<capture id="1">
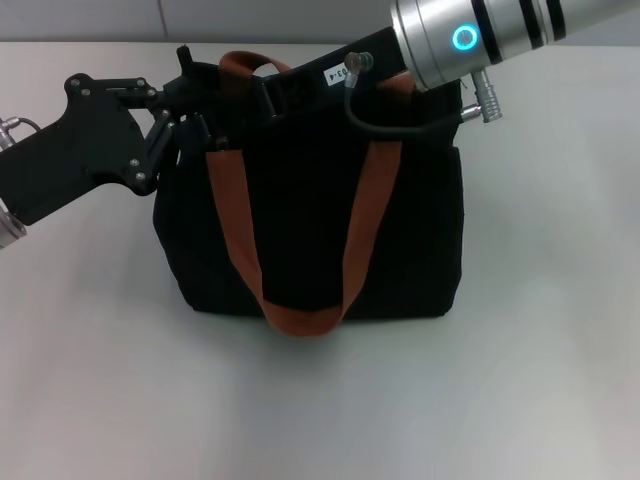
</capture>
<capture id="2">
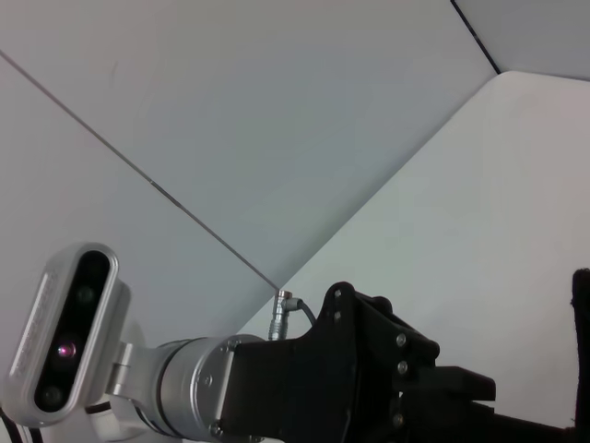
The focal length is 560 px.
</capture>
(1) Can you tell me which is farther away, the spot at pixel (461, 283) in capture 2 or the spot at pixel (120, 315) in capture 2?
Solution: spot at pixel (461, 283) in capture 2
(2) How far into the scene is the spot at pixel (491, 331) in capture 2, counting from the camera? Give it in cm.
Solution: 46
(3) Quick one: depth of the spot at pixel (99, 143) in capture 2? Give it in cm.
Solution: 60
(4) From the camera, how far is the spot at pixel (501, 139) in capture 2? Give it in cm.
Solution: 61
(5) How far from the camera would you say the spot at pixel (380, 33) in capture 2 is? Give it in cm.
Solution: 65
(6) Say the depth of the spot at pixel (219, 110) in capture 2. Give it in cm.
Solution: 63
